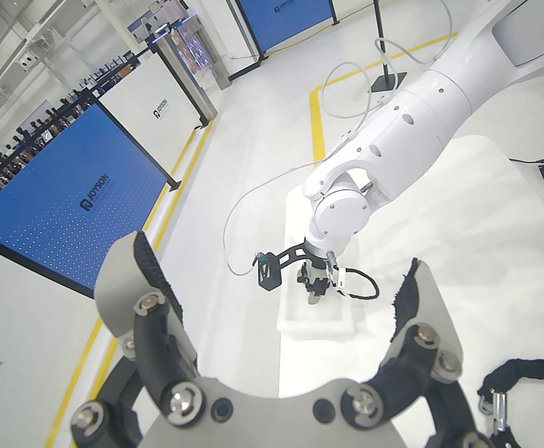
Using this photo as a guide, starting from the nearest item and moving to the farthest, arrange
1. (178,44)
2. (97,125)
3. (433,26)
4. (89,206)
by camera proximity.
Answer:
(89,206), (97,125), (433,26), (178,44)

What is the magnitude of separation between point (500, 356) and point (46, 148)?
255.6 cm

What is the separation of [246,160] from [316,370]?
2.292 metres

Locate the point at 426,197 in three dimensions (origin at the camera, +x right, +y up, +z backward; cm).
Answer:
(39.2, 6.9, -59.6)

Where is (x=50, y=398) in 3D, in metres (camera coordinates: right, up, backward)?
(-1.494, -1.163, -1.404)

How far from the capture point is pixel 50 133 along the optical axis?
184.8 cm

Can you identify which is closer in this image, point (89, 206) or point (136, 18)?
point (89, 206)

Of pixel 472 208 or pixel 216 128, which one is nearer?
pixel 472 208

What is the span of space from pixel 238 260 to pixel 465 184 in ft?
4.361

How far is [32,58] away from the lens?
4240 millimetres

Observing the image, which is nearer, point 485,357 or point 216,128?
point 485,357

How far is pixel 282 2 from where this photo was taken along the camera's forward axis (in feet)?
13.559

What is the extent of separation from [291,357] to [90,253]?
77.75 inches

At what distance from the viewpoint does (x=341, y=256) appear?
0.588 metres

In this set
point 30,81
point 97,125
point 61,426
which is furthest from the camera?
point 30,81

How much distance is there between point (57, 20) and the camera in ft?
13.672

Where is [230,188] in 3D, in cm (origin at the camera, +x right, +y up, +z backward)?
(-39.6, 33.9, -230.8)

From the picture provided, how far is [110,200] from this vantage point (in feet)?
6.829

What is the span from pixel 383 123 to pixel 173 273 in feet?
6.175

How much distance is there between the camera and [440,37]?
2.413 m

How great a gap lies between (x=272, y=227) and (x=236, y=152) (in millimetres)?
1407

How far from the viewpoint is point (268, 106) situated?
319.7 cm

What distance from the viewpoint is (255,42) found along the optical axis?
457.3 centimetres
